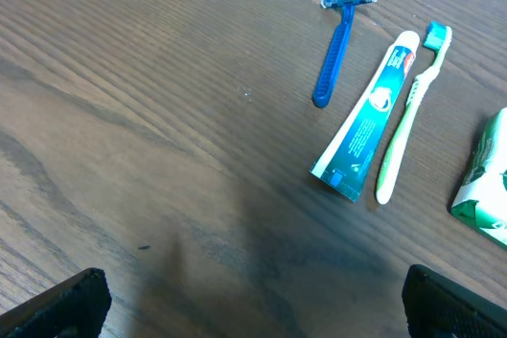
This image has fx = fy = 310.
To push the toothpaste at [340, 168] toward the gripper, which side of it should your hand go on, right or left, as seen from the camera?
right

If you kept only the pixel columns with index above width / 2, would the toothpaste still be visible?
yes

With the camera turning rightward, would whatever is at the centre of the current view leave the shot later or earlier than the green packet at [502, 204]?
earlier

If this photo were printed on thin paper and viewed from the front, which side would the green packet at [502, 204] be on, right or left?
right

